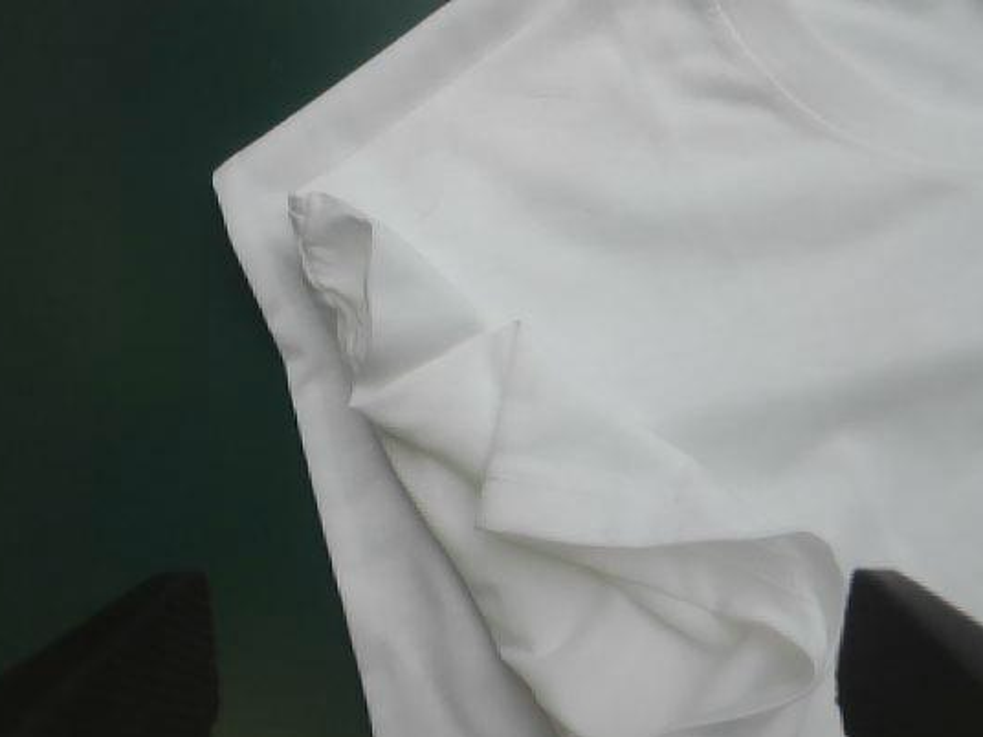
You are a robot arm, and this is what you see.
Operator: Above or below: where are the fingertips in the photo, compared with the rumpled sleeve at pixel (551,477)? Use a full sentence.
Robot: The fingertips appear below the rumpled sleeve at pixel (551,477) in the photo.
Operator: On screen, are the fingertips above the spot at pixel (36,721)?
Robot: Yes.
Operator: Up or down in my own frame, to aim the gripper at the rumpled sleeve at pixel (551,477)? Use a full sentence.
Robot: In the gripper's own frame, the vertical direction toward the rumpled sleeve at pixel (551,477) is down.
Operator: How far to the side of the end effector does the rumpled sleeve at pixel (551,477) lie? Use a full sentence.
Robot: The side-to-side move that centers the gripper on the rumpled sleeve at pixel (551,477) is 0.7 cm to the right.
